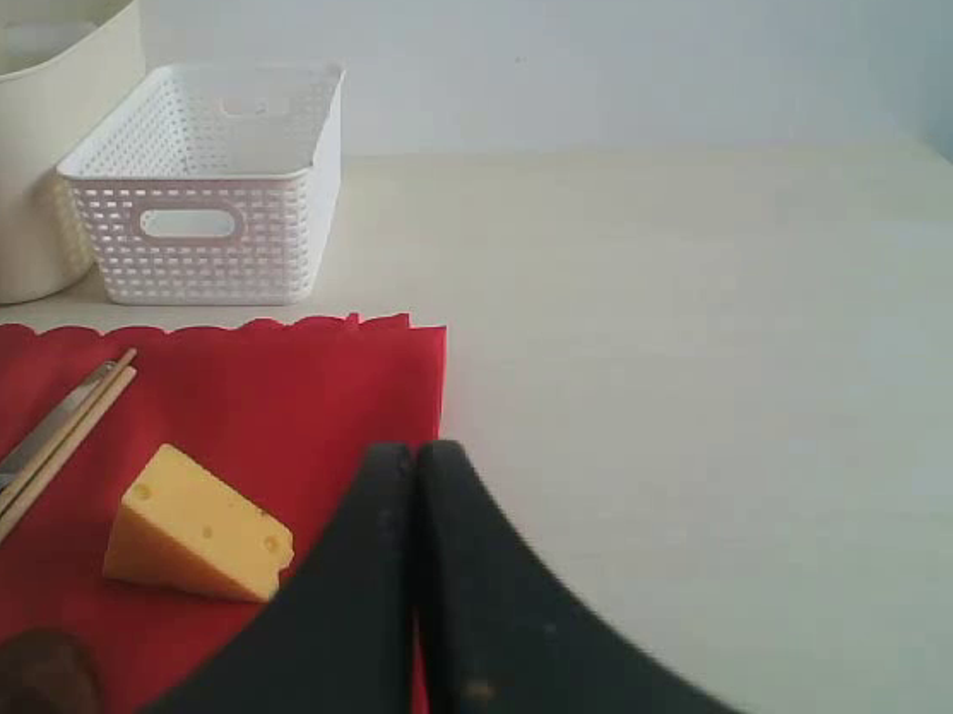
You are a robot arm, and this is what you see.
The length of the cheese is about 2.9 inches.
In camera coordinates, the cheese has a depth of 12.9 inches.
